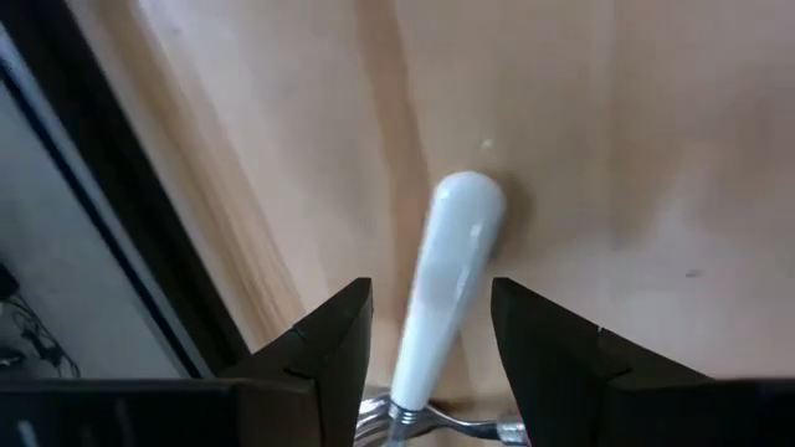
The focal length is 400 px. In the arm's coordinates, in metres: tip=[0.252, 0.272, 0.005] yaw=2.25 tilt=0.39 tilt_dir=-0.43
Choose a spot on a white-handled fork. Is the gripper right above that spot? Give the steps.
White-handled fork: pixel (450, 279)
Where the gripper would land: (439, 292)
Gap right in the image ≈ 0.002 m
Gap up in the image ≈ 0.005 m
Image right, in the arm's axes = (cos(yaw), sin(yaw)) = (cos(2.25), sin(2.25)) = (-0.628, 0.778)
Image up, in the arm's axes = (-sin(yaw), cos(yaw)) = (-0.778, -0.628)
Move = gap right * image right + gap up * image up = 0.002 * (-0.628, 0.778) + 0.005 * (-0.778, -0.628) = (-0.005, -0.002) m
Goal = tip + move = (0.252, 0.272) + (-0.005, -0.002) = (0.247, 0.270) m
Length of the move = sqrt((-0.005)^2 + (-0.002)^2) = 0.005 m
Lined up (within 0.02 m)? 0.005 < 0.02, so yes
